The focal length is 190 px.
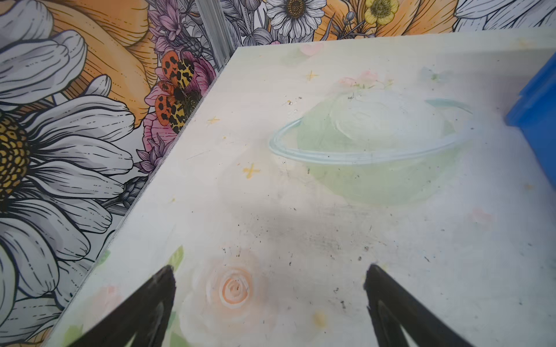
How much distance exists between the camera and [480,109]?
25.6 centimetres

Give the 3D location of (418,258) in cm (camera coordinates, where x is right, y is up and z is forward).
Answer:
(13.5, -7.8, 17.9)

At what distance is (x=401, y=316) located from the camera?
72 millimetres

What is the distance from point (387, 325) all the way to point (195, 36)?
21.07 inches

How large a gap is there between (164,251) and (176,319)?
0.070 meters

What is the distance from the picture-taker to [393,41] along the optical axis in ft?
1.242

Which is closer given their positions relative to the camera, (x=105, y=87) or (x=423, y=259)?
(x=423, y=259)

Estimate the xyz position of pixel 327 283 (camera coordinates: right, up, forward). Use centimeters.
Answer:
(5.2, -10.1, 18.2)

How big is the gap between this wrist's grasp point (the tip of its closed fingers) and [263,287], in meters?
0.113

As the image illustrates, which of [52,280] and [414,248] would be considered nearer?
[414,248]

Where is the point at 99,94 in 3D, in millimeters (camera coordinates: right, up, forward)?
(-242, 97, 274)

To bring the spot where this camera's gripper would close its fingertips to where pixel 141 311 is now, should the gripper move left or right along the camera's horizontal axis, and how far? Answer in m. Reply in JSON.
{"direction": "left", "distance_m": 0.047}

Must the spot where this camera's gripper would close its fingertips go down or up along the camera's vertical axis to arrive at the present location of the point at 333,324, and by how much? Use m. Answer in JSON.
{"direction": "down", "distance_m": 0.073}

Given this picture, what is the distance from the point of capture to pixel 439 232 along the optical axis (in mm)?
187

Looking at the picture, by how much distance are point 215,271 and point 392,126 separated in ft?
0.921

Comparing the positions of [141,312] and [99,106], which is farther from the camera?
[99,106]

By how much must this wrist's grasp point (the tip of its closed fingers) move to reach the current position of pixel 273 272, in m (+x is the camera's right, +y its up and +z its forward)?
(0.002, -0.047, 0.102)

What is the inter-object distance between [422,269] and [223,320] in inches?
7.30

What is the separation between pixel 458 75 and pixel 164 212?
1.533 feet

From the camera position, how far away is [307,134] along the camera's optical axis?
0.289 meters

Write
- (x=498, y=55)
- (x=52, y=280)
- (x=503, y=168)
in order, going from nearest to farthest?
(x=503, y=168) < (x=52, y=280) < (x=498, y=55)

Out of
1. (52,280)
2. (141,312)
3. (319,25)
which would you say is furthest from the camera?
(319,25)

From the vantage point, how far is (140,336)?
77mm

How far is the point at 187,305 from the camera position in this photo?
0.194 metres

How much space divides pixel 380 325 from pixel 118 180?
373 millimetres

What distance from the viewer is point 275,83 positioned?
0.376 m

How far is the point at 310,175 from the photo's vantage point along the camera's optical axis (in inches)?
9.80
